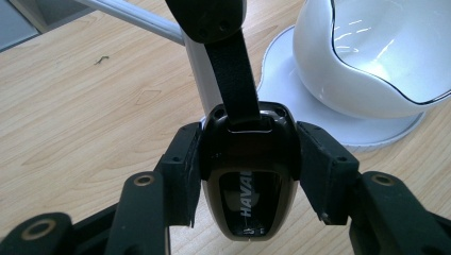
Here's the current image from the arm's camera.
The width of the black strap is 1.1 centimeters.
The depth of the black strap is 7.2 centimeters.
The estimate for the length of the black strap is 2.8 centimeters.
